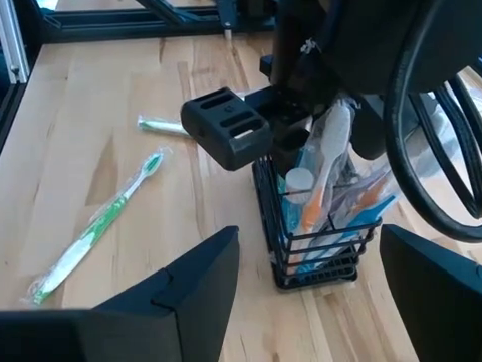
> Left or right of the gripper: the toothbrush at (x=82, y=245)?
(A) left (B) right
(A)
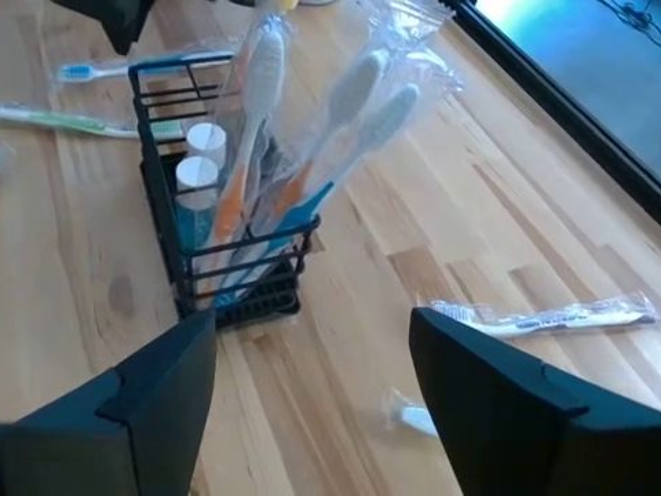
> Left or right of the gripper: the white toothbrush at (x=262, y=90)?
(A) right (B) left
(B)
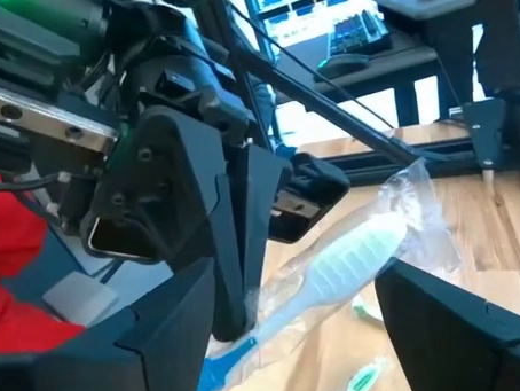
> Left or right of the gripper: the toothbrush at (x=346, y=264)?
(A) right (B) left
(A)
